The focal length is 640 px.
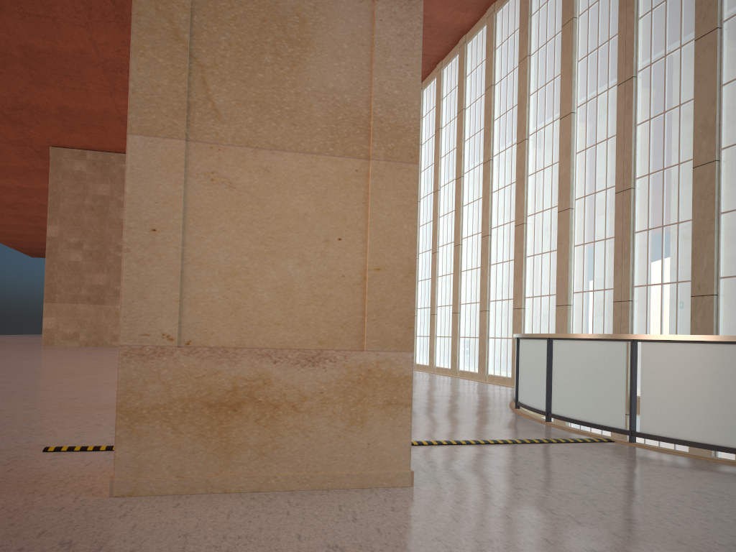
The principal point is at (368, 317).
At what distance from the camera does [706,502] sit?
21.5 ft

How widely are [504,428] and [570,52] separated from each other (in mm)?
17242

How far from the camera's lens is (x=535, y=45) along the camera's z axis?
85.5 feet

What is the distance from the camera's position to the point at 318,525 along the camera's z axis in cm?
537

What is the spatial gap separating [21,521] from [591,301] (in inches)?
775

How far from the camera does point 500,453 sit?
9.02 metres

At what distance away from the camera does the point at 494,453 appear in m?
9.06

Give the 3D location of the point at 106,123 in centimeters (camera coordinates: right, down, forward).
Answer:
(-2014, -1489, 4890)

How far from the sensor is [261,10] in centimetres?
662

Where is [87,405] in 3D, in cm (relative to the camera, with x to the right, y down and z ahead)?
(-583, 183, 1321)

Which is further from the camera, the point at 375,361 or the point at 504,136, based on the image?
the point at 504,136

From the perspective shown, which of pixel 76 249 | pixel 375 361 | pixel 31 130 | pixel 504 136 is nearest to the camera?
pixel 375 361

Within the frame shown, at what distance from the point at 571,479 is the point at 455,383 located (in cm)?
1559

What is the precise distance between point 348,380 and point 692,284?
13.8 meters

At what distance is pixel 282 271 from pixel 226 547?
2884 mm

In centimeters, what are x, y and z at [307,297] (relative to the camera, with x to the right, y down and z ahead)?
(-64, -22, 668)

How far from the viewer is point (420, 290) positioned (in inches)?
1512

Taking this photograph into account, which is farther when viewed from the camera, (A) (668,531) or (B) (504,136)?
(B) (504,136)

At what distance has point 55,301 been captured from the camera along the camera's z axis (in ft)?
182

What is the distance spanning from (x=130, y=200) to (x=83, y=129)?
165ft

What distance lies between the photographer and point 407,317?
693 centimetres

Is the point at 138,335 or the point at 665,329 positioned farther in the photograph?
the point at 665,329

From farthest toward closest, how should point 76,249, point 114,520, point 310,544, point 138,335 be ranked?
1. point 76,249
2. point 138,335
3. point 114,520
4. point 310,544
